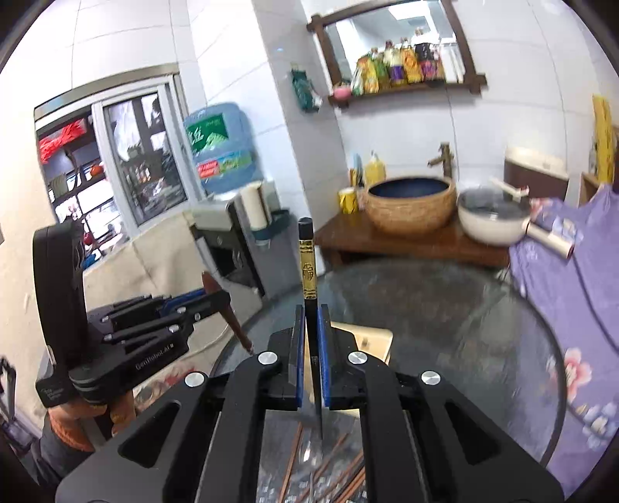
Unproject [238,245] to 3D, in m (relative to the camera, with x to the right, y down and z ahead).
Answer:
(-0.294, -0.019, 0.952)

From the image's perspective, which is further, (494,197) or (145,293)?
(145,293)

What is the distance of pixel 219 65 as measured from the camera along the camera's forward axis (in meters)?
0.849

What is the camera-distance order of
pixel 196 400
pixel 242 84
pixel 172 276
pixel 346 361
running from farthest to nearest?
pixel 172 276 → pixel 242 84 → pixel 346 361 → pixel 196 400

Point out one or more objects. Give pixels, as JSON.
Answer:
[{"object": "gold band", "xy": [308, 267]}]

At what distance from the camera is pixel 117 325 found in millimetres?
138

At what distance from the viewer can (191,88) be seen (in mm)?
938

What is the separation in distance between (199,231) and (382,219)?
0.864 meters

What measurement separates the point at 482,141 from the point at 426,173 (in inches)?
13.03

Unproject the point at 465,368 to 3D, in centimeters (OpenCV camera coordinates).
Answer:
(28.6, 21.9, 32.8)

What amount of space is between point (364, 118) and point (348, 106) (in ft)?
0.337

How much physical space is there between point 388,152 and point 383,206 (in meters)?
0.459

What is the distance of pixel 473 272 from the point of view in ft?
1.784

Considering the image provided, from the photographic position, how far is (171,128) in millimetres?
928

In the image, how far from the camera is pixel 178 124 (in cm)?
95.1

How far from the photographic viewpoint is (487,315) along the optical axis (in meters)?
0.407

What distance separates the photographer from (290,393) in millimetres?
64

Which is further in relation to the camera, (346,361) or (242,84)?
(242,84)
